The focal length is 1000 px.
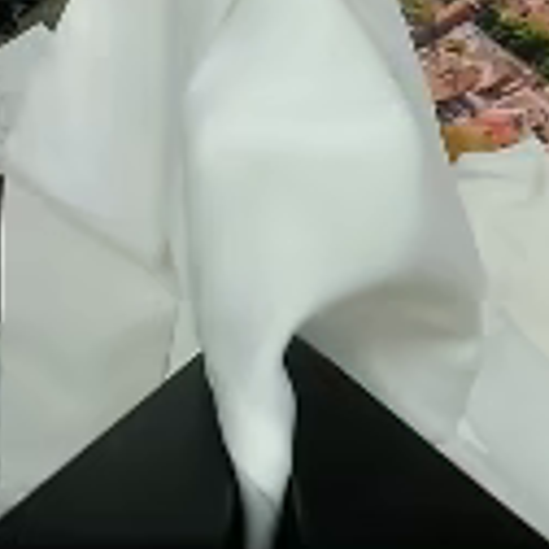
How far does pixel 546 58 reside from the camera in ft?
2.320

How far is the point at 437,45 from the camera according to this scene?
0.730 m

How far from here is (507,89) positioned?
69.3 centimetres

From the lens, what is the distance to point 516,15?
74.0 cm

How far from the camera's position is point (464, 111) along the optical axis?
2.241 feet
